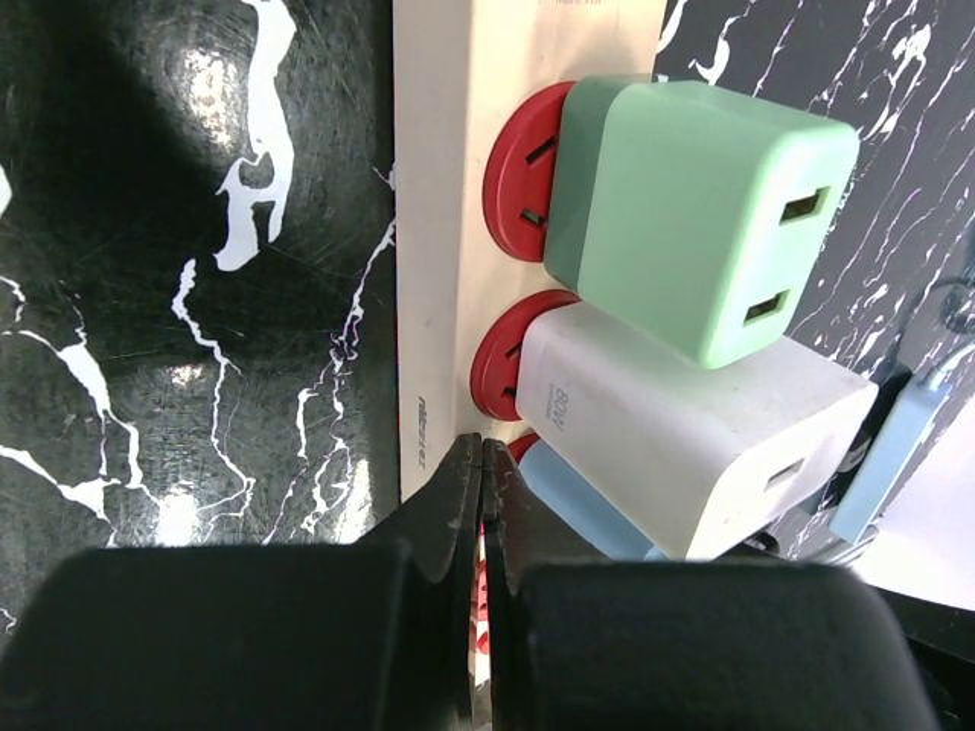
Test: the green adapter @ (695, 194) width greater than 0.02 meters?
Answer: yes
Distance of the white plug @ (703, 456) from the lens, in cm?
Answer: Estimated at 10.5 centimeters.
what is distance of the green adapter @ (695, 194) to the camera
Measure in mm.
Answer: The camera is 94 millimeters from the green adapter @ (695, 194).
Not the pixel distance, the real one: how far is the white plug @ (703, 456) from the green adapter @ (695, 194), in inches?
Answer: They're about 1.8 inches apart.
